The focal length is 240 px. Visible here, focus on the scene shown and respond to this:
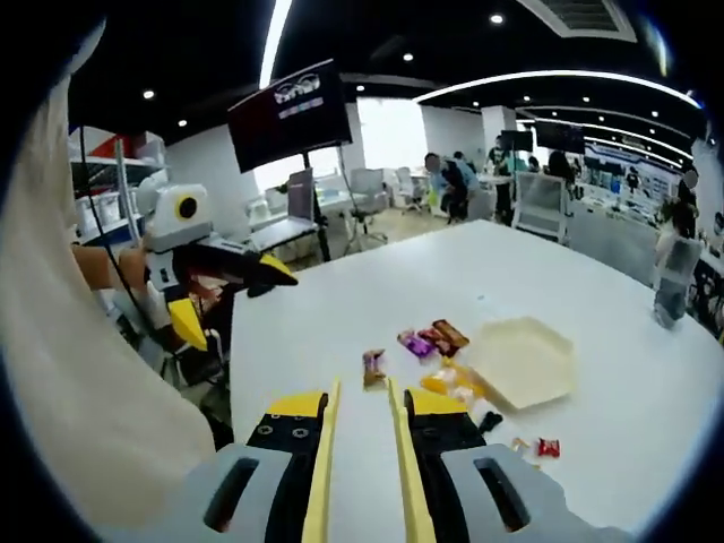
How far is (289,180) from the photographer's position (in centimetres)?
109.3

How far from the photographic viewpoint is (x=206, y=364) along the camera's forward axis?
0.866 metres

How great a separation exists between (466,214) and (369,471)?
2534 mm

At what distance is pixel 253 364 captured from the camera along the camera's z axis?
17.36 inches

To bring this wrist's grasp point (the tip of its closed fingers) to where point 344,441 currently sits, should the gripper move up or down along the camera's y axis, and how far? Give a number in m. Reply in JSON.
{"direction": "down", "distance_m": 0.175}

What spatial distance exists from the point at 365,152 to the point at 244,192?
2628 millimetres

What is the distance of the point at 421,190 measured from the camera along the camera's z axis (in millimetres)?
4386

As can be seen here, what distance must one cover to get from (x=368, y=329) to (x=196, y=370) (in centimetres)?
92.3

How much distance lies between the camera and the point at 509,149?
295.6 cm

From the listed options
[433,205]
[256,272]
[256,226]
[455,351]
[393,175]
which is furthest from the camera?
[393,175]

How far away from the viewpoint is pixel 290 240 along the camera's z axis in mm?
898

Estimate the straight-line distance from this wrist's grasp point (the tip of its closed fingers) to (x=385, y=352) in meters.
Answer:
0.323

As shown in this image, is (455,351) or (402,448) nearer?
(402,448)

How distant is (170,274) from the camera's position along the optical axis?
6.56 inches

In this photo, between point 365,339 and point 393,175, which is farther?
point 393,175

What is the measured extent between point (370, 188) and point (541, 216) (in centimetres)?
210.8

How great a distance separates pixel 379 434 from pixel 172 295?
1.008ft

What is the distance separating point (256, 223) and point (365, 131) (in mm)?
3683

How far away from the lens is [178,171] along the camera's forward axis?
10.406 feet

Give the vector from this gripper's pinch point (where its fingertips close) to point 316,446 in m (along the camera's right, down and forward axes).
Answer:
(-0.027, -0.004, -0.067)

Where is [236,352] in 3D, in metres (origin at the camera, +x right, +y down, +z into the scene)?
(-0.298, 0.167, 0.477)

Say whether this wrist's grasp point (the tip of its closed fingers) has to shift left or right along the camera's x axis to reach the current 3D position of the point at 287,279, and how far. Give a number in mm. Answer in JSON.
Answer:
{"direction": "left", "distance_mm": 93}

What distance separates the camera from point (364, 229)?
120.92 inches

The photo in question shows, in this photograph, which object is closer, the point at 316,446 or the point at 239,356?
the point at 316,446

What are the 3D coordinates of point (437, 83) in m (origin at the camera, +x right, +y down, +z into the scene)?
(1.416, -3.945, 3.427)

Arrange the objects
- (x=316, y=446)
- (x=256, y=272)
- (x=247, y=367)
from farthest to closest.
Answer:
(x=247, y=367), (x=256, y=272), (x=316, y=446)

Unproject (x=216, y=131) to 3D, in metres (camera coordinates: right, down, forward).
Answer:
(-2.820, -2.796, 3.206)
